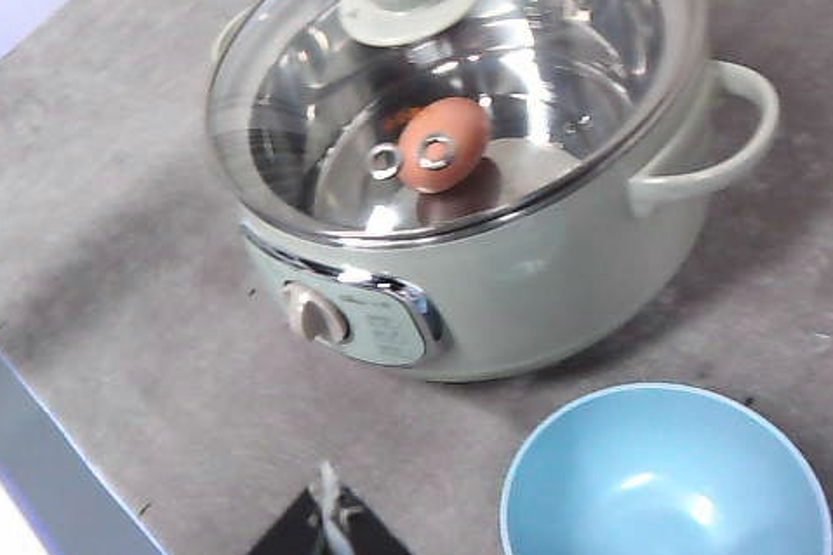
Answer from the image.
Trimming the picture strip by strip from its bottom, does the brown egg @ (444, 138) survive longer than the lid? Answer in JSON.

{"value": "no"}

If a gradient fades the image to black at its bottom edge, which of the brown egg @ (444, 138) or the lid would be dimmed more? Answer in JSON.

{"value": "the brown egg"}

Would turning the camera right reduce the error in centring the lid? Answer in JSON.

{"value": "yes"}

Sweeping the brown egg @ (444, 138) closer to the lid: fingers go on which side of the brown egg @ (444, 138), right or left, in the camera view? Answer in JSON.

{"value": "left"}

After spinning the image a full circle, would the bowl @ (668, 529) lie left or right of centre? Answer in JSON.

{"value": "right"}

